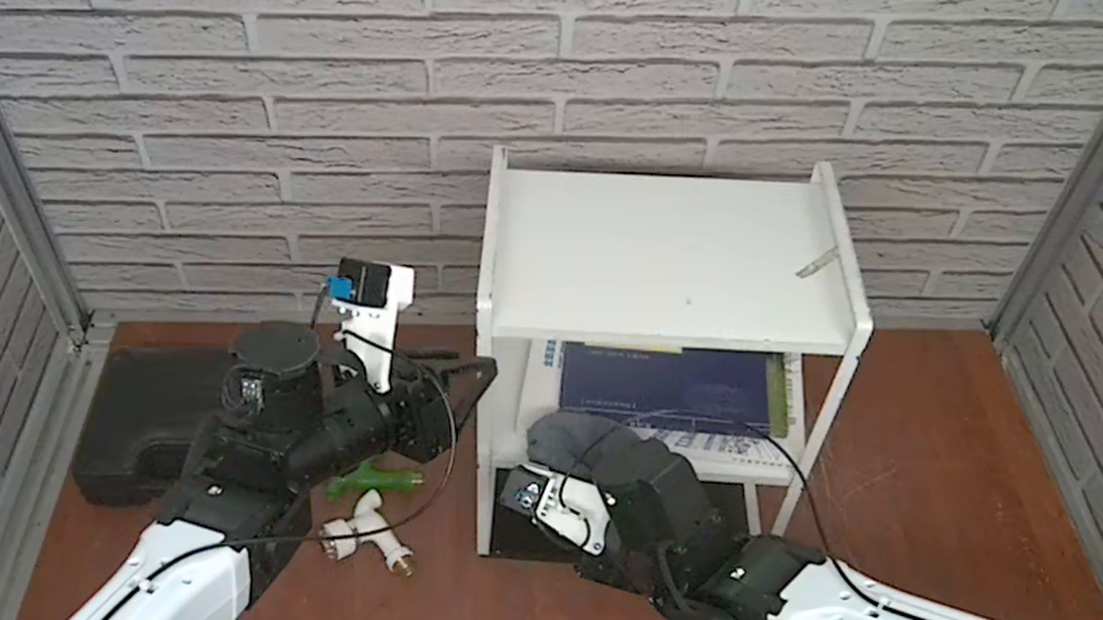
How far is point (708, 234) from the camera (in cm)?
81.8
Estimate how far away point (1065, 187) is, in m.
1.100
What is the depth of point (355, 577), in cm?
100.5
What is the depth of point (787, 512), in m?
0.902
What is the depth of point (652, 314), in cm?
76.0
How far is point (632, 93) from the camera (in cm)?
102.3
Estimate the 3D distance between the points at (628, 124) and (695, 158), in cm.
9.1
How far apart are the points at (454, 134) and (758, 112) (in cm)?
32.5
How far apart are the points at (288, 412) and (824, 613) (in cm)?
35.1
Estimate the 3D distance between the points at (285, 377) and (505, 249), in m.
0.269
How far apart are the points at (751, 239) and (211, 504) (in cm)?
48.4
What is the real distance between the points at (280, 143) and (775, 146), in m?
0.543
